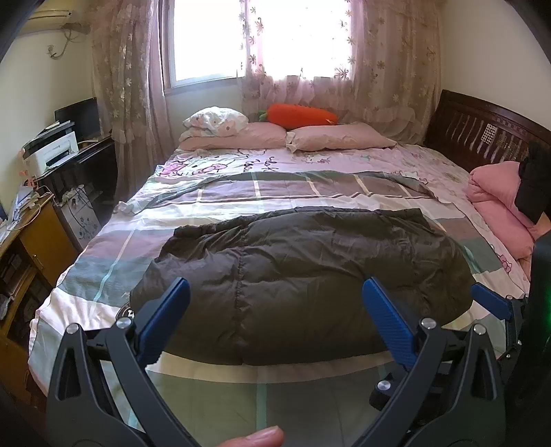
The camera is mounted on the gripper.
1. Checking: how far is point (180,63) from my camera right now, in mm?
1143 millimeters
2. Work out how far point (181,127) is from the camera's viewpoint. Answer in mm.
1382 millimeters
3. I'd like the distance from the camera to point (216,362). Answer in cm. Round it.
23 centimeters
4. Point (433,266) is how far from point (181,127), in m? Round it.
1.67 meters
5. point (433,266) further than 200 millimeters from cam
Yes
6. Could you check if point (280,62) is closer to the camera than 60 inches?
Yes
